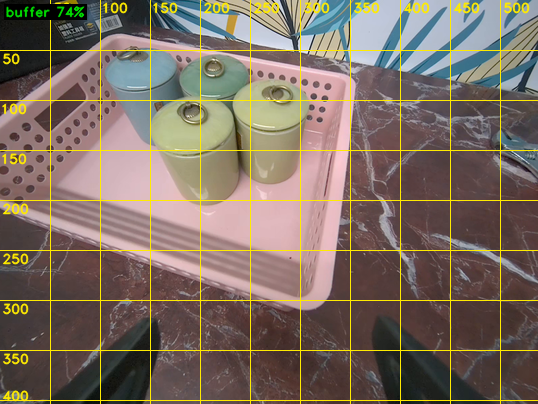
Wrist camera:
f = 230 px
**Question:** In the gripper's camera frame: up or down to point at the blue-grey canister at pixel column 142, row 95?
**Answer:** up

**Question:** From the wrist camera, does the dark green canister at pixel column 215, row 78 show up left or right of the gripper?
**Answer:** left

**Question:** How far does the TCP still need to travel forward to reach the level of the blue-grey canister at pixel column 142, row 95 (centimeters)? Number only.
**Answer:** 21.6

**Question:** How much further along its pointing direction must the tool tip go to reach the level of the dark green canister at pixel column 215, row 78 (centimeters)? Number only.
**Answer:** 21.7

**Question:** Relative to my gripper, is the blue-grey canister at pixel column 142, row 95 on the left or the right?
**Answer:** left

